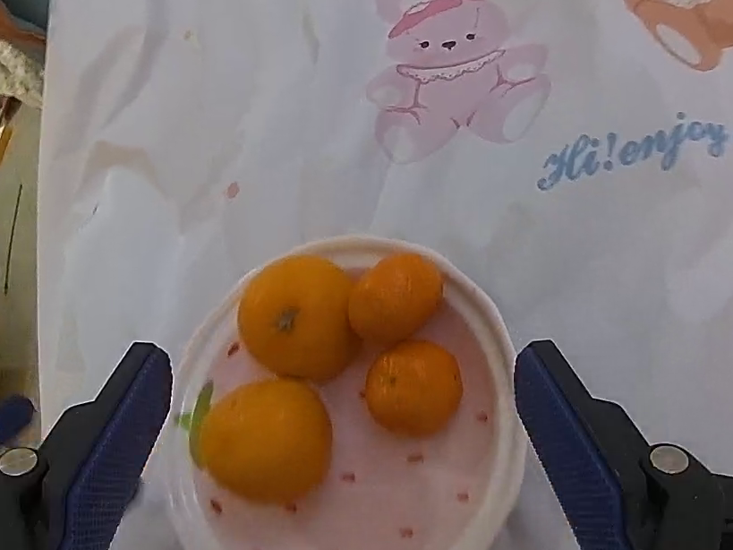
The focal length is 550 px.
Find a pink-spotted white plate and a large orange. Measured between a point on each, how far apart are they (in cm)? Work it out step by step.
Pink-spotted white plate: pixel (405, 517), depth ≈ 22.3 cm
Large orange: pixel (296, 330), depth ≈ 24.5 cm
Difference in the image plane ≈ 10.0 cm
Depth difference = 24.5 − 22.3 = 2.2 cm
Total distance = √(difference in the image plane² + depth difference²) = √(10.0² + 2.2²) = 10.2 cm
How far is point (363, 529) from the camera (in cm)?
23.0
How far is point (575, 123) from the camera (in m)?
0.247
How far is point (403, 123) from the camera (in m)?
0.315
